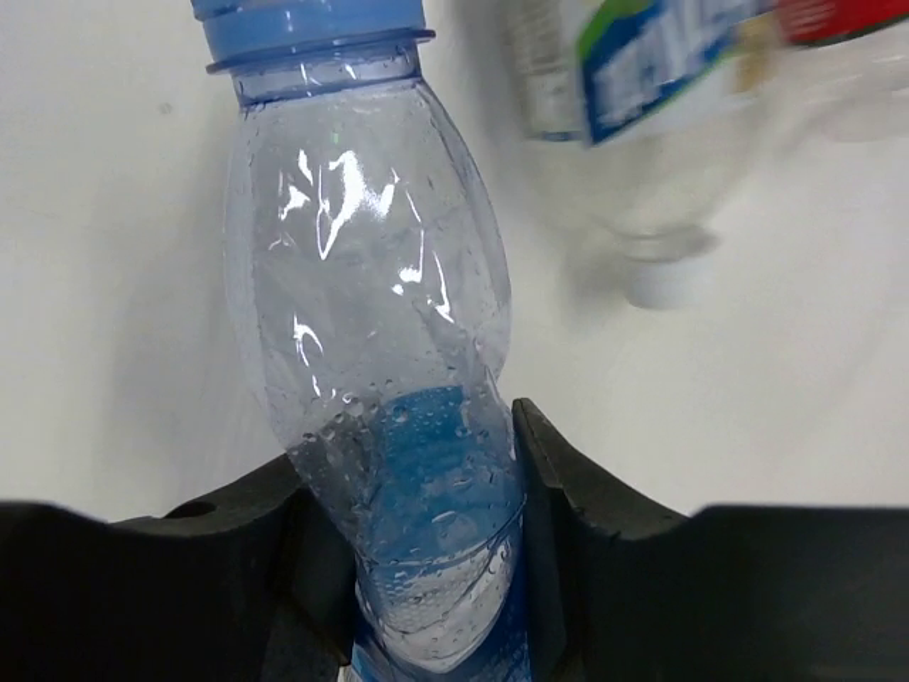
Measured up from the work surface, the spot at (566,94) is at 50 mm.
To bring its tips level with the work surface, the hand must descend 60 mm.
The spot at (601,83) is 59 mm above the work surface.
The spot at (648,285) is 42 mm above the work surface.
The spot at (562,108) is 48 mm above the work surface.
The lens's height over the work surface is 188 mm.
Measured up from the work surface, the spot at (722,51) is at 66 mm.
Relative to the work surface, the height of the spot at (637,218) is 46 mm.
